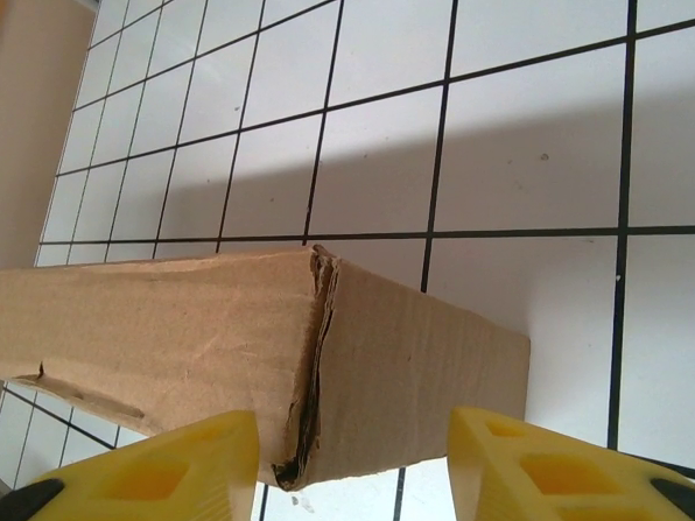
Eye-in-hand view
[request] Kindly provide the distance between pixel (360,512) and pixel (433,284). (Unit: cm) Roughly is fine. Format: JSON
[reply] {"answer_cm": 14}
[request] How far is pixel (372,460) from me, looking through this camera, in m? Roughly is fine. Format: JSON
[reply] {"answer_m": 0.11}
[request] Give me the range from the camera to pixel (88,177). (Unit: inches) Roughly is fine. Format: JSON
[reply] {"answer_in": 23}
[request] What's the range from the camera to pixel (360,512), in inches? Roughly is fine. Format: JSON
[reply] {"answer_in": 10}
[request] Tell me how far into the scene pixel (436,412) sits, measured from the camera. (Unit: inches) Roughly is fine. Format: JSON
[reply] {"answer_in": 6}
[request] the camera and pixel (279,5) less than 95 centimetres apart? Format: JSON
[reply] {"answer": true}
